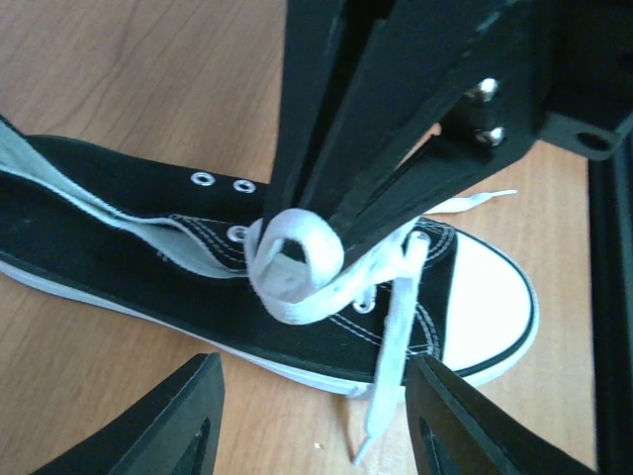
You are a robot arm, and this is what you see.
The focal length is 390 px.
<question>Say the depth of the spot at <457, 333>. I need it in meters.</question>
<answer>About 0.169 m.</answer>
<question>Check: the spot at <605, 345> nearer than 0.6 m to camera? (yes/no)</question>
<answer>Yes.</answer>
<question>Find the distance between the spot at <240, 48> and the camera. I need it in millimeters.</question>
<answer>About 237 mm.</answer>
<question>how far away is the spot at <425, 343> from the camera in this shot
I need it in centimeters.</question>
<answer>About 16.5 cm.</answer>
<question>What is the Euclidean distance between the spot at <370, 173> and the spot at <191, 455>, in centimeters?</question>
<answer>About 6.9 cm.</answer>
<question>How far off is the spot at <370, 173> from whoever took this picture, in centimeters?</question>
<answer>About 7.9 cm.</answer>
